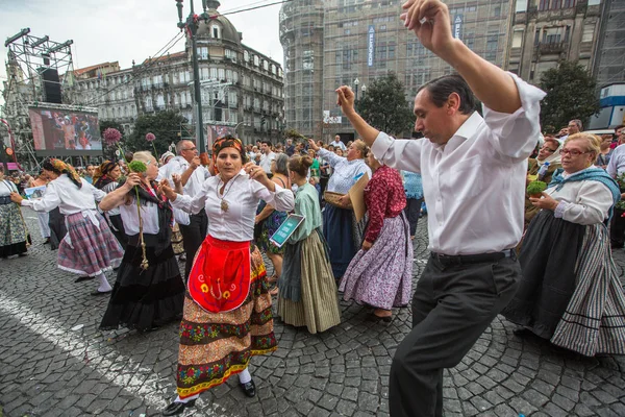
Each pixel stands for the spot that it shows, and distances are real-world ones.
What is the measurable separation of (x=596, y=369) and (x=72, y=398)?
4657 mm

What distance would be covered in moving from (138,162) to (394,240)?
9.13ft

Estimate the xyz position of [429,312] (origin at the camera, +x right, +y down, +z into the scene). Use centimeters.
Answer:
(68, 60, 177)

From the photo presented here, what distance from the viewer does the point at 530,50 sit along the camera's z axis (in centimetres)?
3155

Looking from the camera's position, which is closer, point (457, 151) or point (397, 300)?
point (457, 151)

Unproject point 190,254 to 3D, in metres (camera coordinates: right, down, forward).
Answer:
(-1.87, 0.71, 4.65)

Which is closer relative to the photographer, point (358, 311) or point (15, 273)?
point (358, 311)

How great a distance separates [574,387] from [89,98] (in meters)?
75.1

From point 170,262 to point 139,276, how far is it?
0.36 metres

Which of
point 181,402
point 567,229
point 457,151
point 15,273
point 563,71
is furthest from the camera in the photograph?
point 563,71

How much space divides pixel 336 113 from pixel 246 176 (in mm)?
33222

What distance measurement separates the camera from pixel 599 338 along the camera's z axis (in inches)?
110

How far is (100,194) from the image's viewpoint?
5297 millimetres

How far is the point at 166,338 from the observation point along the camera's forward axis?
346 cm

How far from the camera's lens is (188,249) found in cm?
464

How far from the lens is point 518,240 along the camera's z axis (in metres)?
1.58

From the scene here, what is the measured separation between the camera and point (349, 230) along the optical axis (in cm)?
419

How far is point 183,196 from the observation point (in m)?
3.07

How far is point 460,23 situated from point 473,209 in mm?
35037

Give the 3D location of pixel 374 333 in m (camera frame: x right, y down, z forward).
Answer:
(0.70, 1.41, 3.44)

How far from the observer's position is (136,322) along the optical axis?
350cm

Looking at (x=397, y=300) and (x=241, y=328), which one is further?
(x=397, y=300)

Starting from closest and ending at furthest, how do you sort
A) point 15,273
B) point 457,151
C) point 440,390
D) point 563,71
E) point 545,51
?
point 457,151, point 440,390, point 15,273, point 563,71, point 545,51
